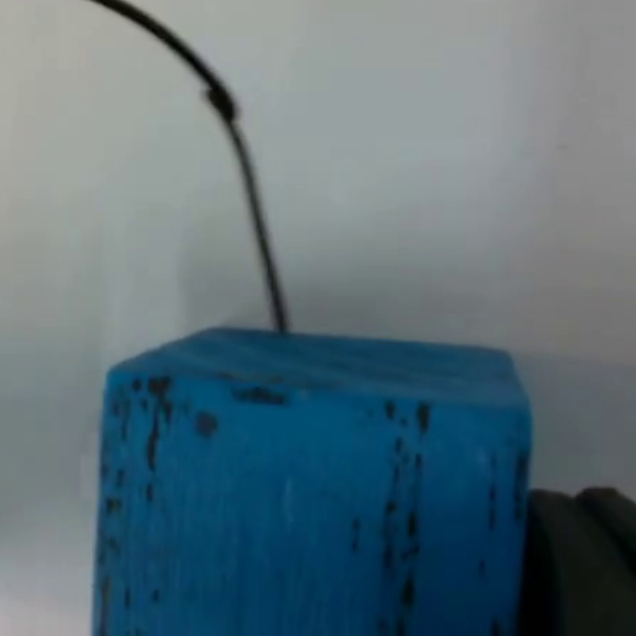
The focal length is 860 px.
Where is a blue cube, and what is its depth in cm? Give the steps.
Position in the image: (303, 486)
Edge pixels: (102, 482), (526, 482)
Apparent size = 526 - 102 = 424 px
Physical size ≈ 4.8 cm
Distance = focal length * physical size / apparent size = 860 * 4.8 / 424 = 9.7 cm
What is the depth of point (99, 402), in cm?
15.9
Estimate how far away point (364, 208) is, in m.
0.146
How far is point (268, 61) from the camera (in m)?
0.148
